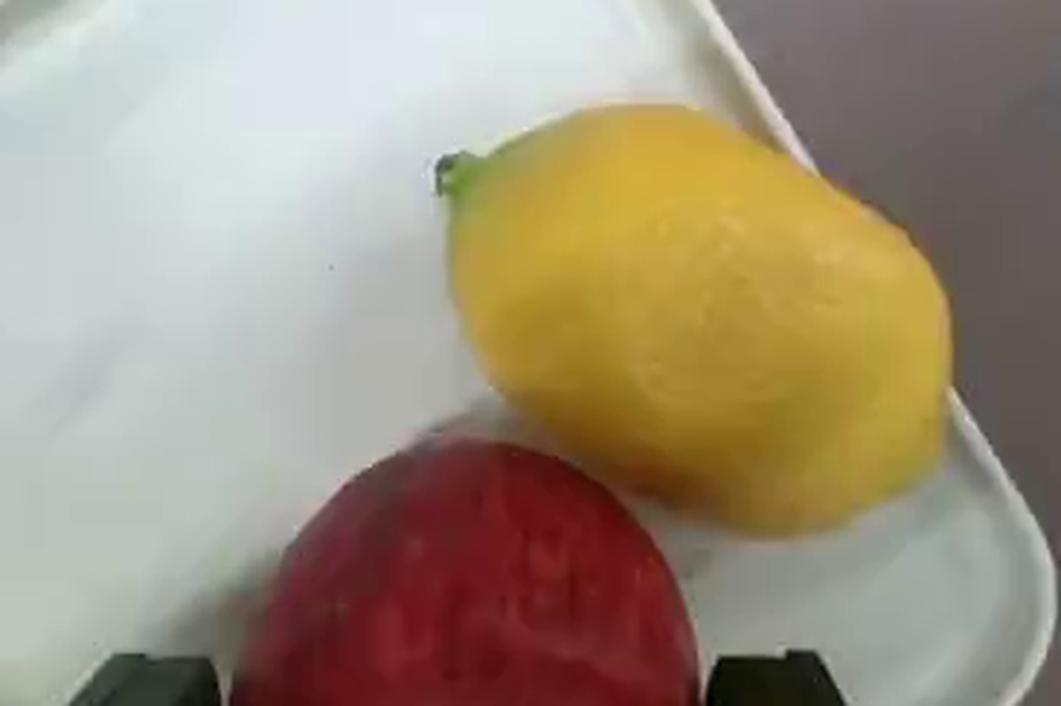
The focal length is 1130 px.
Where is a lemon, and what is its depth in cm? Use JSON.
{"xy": [713, 323], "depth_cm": 15.8}
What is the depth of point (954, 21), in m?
0.214
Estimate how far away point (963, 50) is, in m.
0.214
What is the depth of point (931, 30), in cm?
21.4
